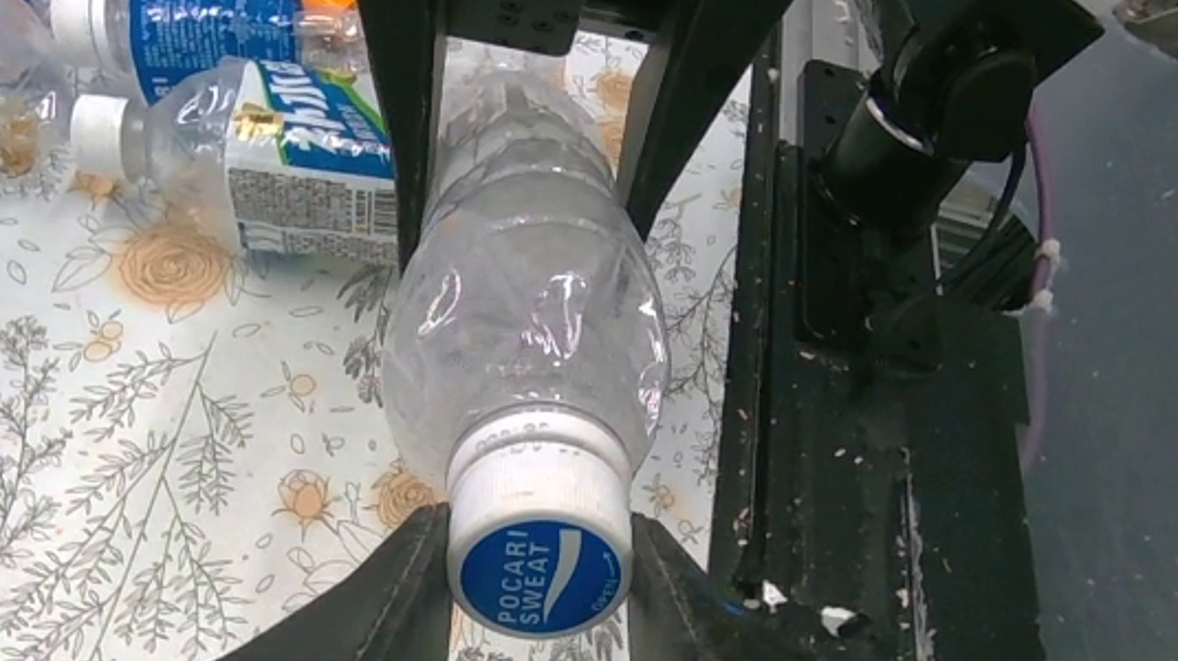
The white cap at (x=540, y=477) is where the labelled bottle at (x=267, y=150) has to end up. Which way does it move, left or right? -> Right.
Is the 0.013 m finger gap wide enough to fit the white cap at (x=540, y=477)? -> No.
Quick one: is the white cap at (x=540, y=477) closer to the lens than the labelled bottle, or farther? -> Closer.
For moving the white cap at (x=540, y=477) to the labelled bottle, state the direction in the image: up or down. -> Up.
